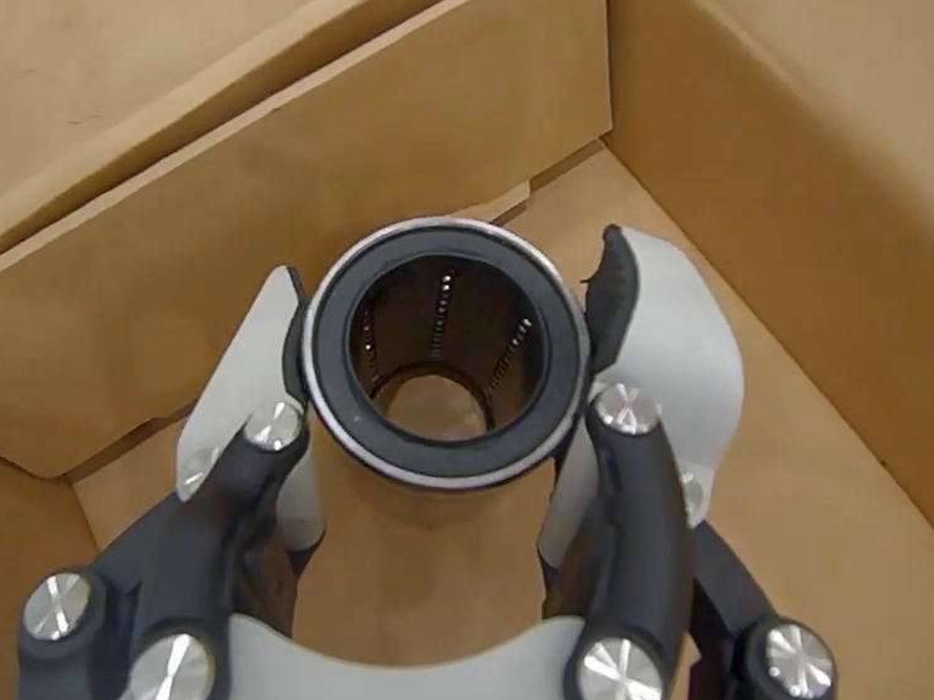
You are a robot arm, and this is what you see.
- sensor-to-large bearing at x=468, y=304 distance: 12 centimetres
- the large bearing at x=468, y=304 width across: 5 centimetres
